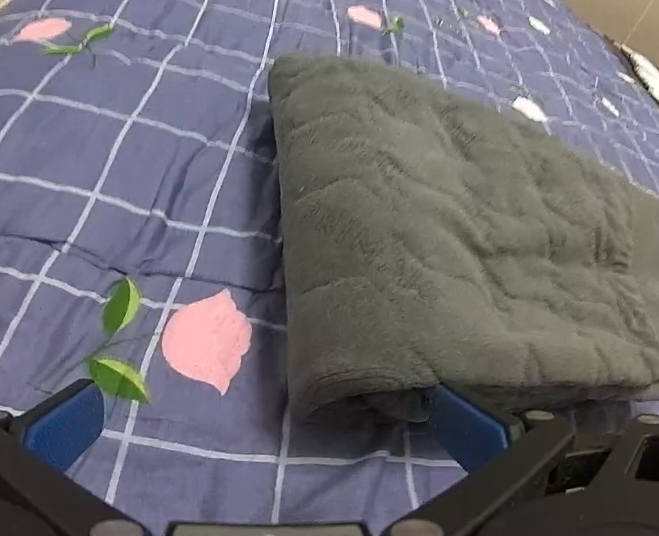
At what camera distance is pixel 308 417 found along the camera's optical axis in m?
0.224

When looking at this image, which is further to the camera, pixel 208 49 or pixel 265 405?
pixel 208 49

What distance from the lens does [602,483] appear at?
0.224ft

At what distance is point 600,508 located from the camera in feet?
0.196

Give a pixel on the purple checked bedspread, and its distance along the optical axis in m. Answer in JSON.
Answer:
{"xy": [55, 169], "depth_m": 0.250}

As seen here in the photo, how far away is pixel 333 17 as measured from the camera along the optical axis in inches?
19.86

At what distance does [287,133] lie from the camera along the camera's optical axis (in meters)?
0.280

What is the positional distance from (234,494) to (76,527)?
15.1 cm

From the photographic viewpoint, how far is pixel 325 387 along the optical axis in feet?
0.631

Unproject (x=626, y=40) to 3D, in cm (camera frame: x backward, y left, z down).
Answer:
(-176.6, -130.1, -94.9)

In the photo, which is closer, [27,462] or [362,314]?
[27,462]

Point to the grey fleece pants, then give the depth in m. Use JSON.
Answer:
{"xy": [456, 232], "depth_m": 0.233}

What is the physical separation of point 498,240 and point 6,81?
0.318 meters

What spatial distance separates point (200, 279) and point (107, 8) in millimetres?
284

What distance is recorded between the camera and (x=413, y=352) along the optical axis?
185 millimetres

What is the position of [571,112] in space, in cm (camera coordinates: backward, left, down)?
(-59.5, -32.0, -19.8)

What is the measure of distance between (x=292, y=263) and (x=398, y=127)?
96mm

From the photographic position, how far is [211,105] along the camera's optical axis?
1.103 feet

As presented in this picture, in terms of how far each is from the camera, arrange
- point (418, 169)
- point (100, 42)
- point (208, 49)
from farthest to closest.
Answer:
1. point (208, 49)
2. point (100, 42)
3. point (418, 169)
